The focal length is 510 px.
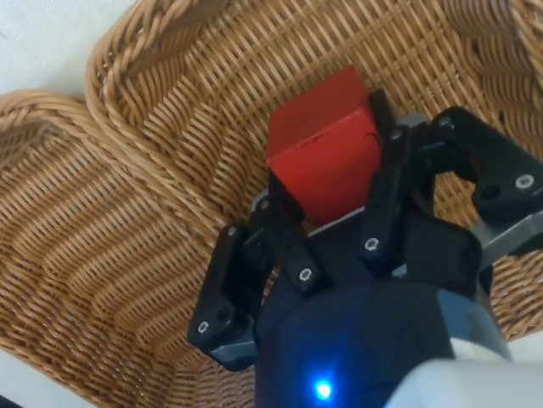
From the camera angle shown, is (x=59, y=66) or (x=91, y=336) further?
(x=91, y=336)

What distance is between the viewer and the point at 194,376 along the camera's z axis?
18.44 inches

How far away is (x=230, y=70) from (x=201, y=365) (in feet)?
0.94

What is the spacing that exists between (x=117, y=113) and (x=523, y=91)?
19.6 cm

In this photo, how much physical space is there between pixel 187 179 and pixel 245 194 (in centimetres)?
4.3

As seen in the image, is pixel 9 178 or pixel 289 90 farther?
pixel 9 178

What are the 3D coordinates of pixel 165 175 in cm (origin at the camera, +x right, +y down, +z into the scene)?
(-5.6, -1.9, 26.7)

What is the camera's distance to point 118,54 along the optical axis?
0.738ft

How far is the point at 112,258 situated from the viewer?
386mm

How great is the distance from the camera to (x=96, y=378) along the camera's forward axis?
413 millimetres

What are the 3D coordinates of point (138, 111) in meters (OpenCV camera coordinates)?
(-0.066, -0.050, 0.254)

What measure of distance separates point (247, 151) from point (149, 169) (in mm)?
69

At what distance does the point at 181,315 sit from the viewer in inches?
16.69

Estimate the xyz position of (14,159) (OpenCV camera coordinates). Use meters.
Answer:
(-0.164, -0.034, 0.331)

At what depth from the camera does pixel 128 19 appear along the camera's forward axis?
21.4cm

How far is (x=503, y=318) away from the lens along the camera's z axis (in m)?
0.34

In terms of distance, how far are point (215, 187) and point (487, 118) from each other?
16.1cm

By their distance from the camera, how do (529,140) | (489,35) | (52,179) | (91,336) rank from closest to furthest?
(489,35) < (529,140) < (52,179) < (91,336)

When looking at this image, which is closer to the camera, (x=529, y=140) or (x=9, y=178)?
(x=529, y=140)

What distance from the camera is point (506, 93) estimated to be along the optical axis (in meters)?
0.27

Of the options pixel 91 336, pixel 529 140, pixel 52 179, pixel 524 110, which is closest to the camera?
pixel 524 110

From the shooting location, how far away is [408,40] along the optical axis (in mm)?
272

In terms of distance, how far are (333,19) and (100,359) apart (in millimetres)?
316
